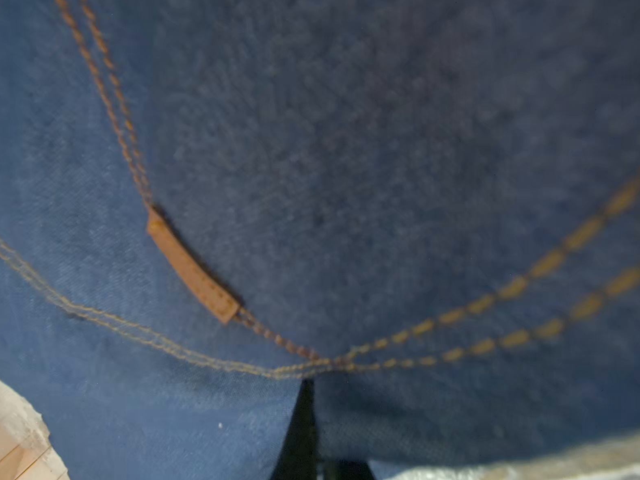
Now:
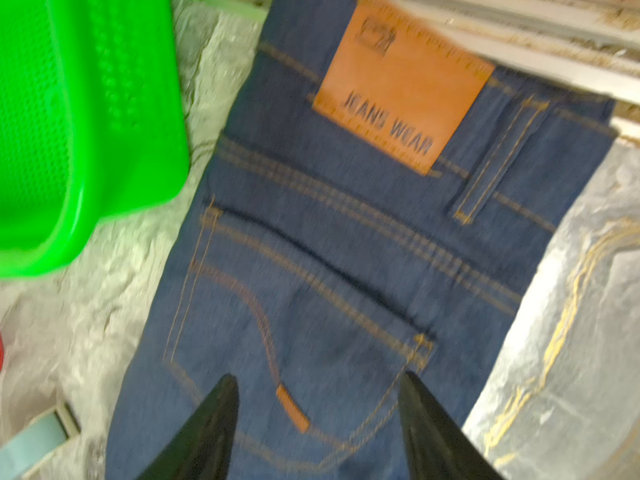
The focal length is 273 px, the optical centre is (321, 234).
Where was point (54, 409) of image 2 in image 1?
out of view
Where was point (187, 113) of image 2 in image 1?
out of view
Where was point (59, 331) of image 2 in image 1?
out of view
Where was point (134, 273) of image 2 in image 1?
out of view
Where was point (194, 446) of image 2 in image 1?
on the gripper
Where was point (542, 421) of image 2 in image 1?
out of view
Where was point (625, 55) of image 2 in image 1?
out of view
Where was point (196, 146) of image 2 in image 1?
out of view
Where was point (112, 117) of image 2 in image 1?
out of view
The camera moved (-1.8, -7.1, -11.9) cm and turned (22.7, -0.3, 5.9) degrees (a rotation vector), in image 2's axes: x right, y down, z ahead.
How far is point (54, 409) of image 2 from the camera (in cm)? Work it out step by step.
In image 1: out of view, so can't triangulate
Depth ≈ 30.3 cm
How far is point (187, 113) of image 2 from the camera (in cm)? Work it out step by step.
In image 1: out of view, so can't triangulate
Depth ≈ 21.4 cm
